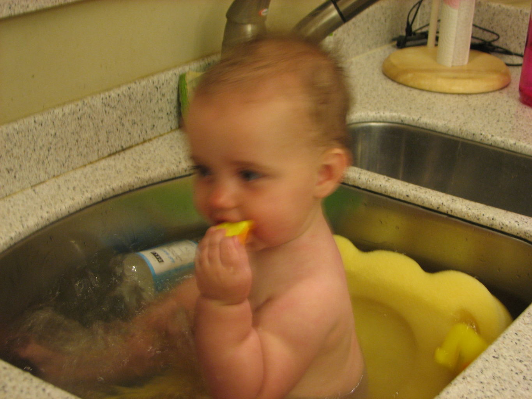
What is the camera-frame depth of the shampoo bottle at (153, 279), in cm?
87.4
